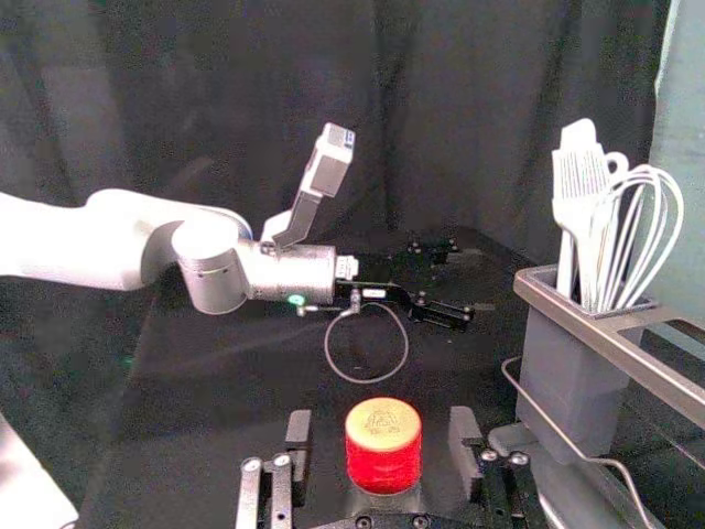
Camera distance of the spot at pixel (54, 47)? The depth at the spot at pixel (54, 47) is 66.4 cm.
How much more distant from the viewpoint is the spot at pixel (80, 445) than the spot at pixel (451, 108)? Measured from the camera, the spot at pixel (80, 445) sits behind the spot at pixel (451, 108) by 12.5 cm.
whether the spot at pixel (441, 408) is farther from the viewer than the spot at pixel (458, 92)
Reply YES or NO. NO
